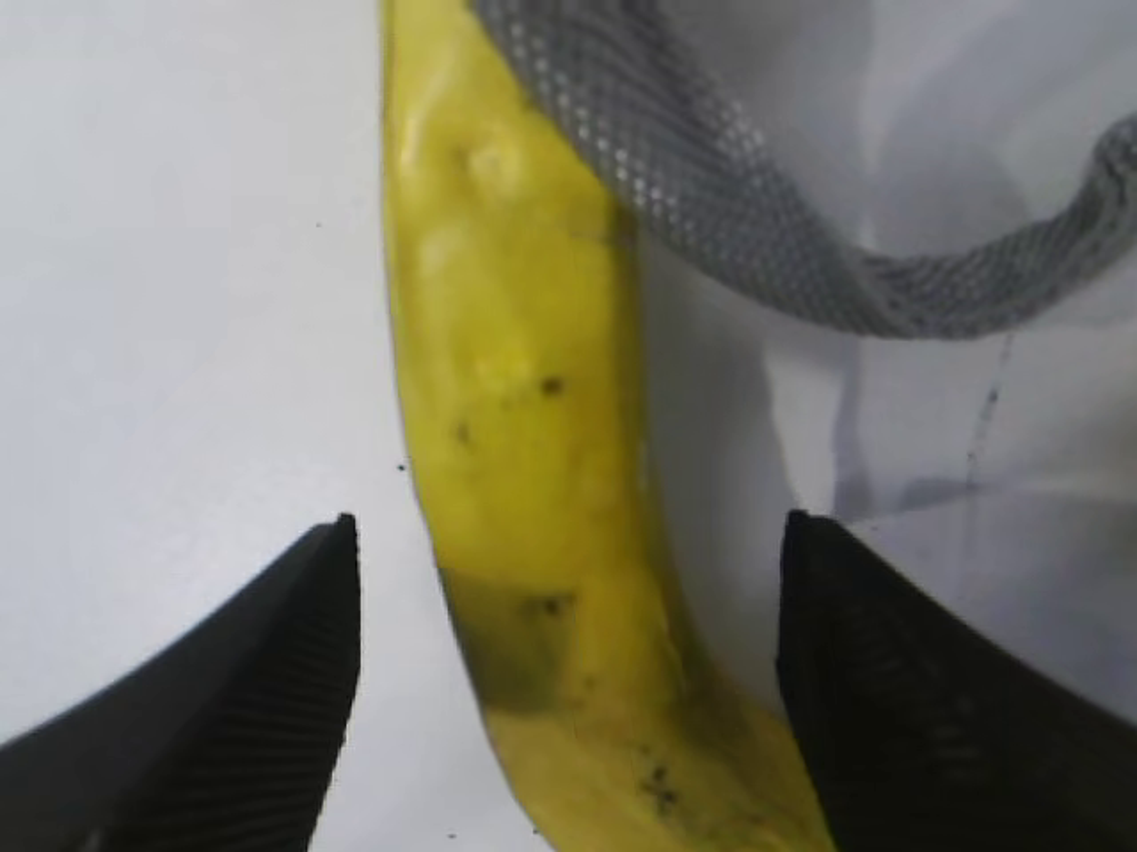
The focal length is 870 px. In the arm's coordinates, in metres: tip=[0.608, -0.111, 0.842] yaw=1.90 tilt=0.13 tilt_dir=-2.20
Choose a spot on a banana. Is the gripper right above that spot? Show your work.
Banana: pixel (629, 749)
Where the gripper would land: (564, 576)
Gap right in the picture ≈ 0.010 m
Gap up in the picture ≈ -0.017 m
Picture right, in the arm's axes = (cos(yaw), sin(yaw)) = (cos(1.90), sin(1.90)) = (-0.323, 0.946)
Picture up, in the arm's axes = (-sin(yaw), cos(yaw)) = (-0.946, -0.323)
Move = gap right × picture right + gap up × picture up = 0.010 × (-0.323, 0.946) + (-0.017) × (-0.946, -0.323) = (0.013, 0.015) m
Target = tip + move = (0.608, -0.111) + (0.013, 0.015) = (0.621, -0.096) m
Distance to move = √(0.013² + 0.015²) = 0.01985 m
Lined up (within 0.02 m)? 0.01985 < 0.02, so yes
